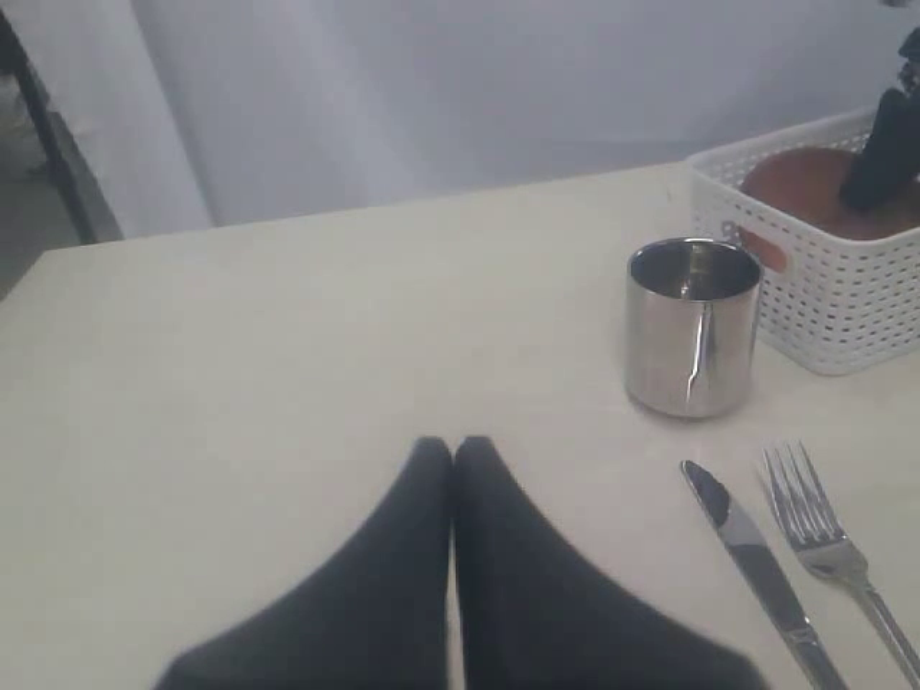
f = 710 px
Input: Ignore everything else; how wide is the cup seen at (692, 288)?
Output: about 6.1 centimetres
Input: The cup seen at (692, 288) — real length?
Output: about 9.3 centimetres
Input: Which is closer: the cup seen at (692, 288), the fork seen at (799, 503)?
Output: the fork
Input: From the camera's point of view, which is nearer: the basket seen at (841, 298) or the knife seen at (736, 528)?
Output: the knife
